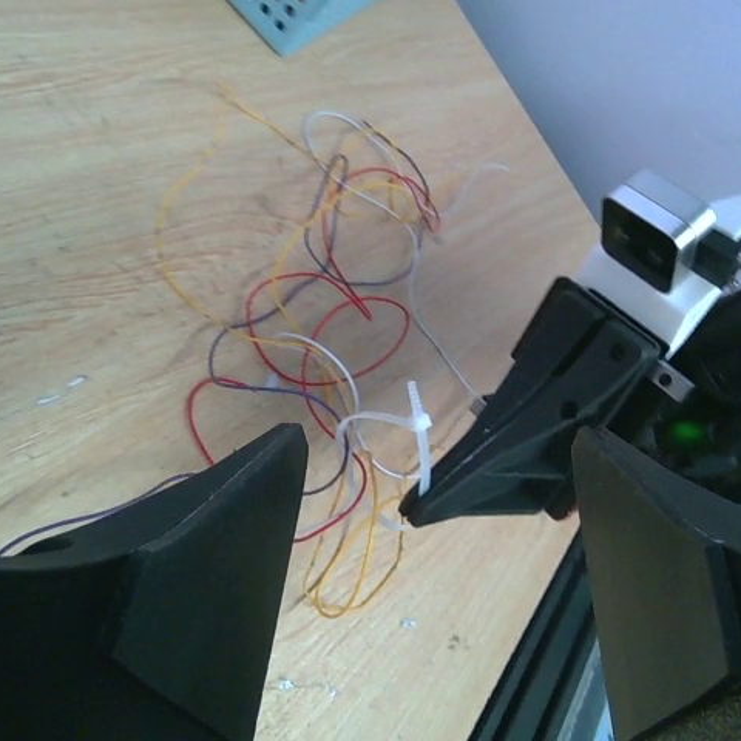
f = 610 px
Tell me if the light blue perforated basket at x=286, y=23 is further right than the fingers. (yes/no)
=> No.
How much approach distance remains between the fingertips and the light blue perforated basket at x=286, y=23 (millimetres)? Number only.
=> 414
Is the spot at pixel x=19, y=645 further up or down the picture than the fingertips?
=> Down.
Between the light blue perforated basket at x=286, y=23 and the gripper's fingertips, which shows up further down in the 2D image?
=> The gripper's fingertips.
